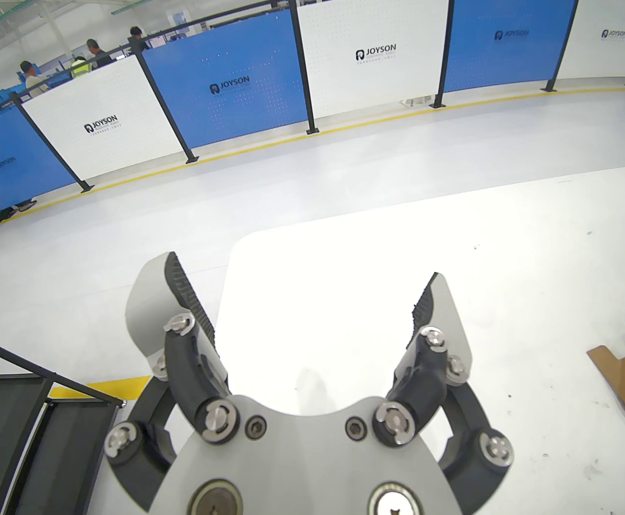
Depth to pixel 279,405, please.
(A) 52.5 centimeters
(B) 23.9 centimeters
B
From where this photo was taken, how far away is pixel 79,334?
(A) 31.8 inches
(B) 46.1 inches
B
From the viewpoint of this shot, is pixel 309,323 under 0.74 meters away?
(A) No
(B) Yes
B
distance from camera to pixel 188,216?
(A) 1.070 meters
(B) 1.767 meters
B
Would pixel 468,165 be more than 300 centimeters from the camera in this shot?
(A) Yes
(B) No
B
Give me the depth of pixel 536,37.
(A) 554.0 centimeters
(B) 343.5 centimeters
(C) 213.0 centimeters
C
